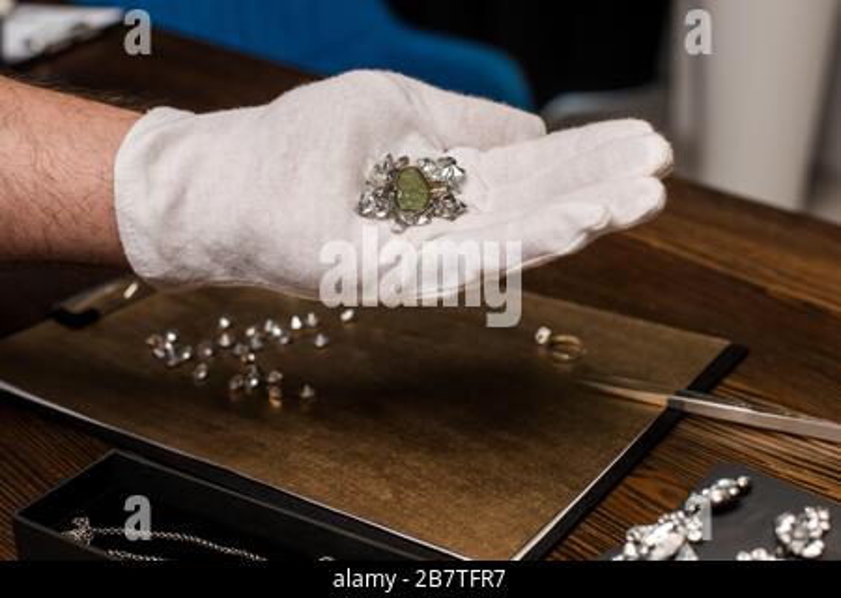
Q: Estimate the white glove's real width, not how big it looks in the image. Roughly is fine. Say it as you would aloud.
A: eight centimetres
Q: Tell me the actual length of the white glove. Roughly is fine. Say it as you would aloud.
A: twenty-one centimetres
